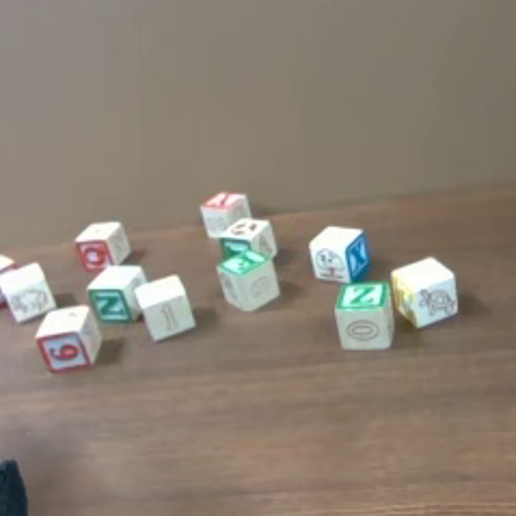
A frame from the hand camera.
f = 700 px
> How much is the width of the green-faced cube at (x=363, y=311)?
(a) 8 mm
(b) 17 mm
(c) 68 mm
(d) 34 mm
d
